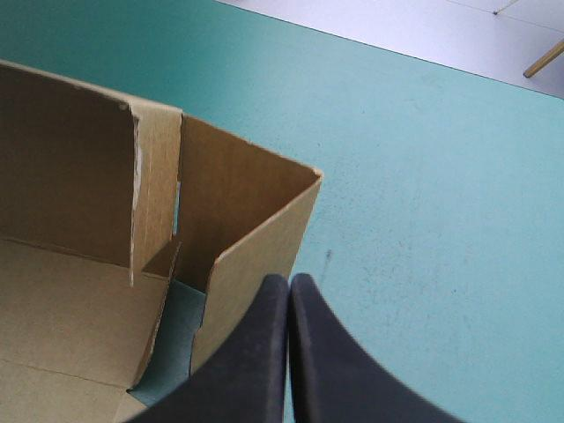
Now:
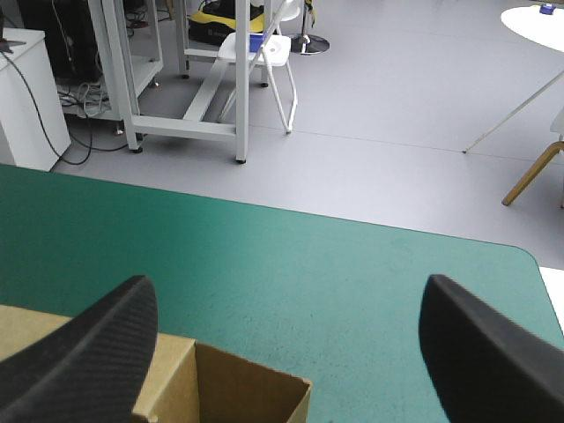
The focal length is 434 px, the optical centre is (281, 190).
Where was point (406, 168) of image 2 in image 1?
[428, 25]
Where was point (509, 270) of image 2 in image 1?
[549, 121]
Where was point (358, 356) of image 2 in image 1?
[367, 191]
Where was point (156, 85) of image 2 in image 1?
out of view
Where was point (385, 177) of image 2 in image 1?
[403, 32]
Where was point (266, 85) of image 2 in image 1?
out of view
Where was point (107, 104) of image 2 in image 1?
out of view
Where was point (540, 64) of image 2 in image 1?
out of view
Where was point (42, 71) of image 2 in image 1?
out of view
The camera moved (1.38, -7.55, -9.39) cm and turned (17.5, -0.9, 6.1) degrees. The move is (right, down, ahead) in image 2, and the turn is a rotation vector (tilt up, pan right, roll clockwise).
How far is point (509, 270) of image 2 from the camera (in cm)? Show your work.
Match in image 1: (549, 121)
Lens distortion: small
With the camera's turn undone = (549, 121) rotated by (-17.5, 0.9, -6.1) degrees = (554, 226)
Parallax in x = 554 - 509 = 45 px
Pixels from centre = 554 - 281 = 273 px
Depth = (focal length * move right - pixels from centre * move ahead) / parallax = (434 * 1.38 - 273 * (-9.39)) / 45 = (598.92 - (-2563.47)) / 45 = 3162.39 / 45 = 70.3 cm
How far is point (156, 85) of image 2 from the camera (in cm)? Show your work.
Match in image 1: out of view, so can't triangulate
Estimated depth ≈ 276.7 cm
